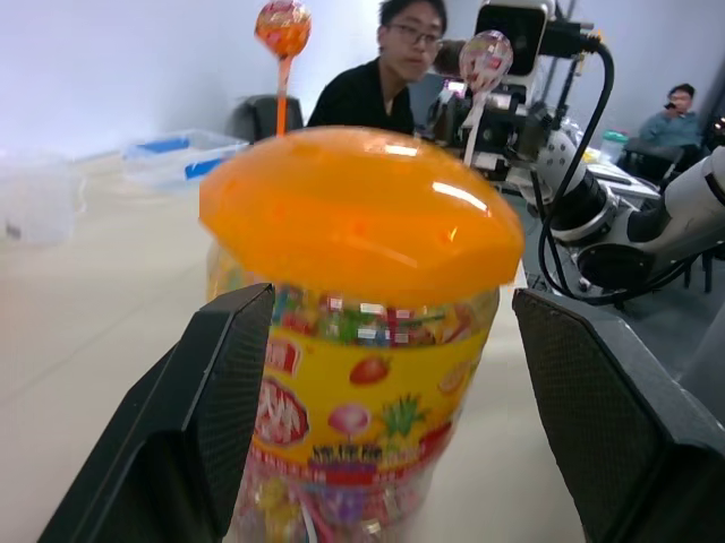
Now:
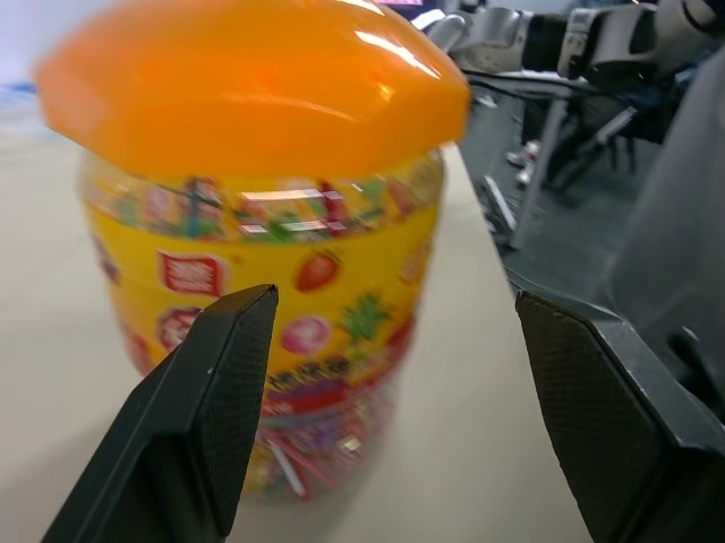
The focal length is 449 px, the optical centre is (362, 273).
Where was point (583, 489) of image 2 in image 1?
on the gripper
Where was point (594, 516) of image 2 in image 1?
on the gripper
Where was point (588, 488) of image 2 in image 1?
on the gripper
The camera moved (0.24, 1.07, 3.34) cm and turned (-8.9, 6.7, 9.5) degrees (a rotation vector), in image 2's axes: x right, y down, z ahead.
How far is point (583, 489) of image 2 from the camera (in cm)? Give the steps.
In image 1: it moves with the camera, so can't triangulate
Depth ≈ 7.3 cm
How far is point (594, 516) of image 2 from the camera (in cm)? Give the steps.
In image 1: it moves with the camera, so can't triangulate
Depth ≈ 7.0 cm
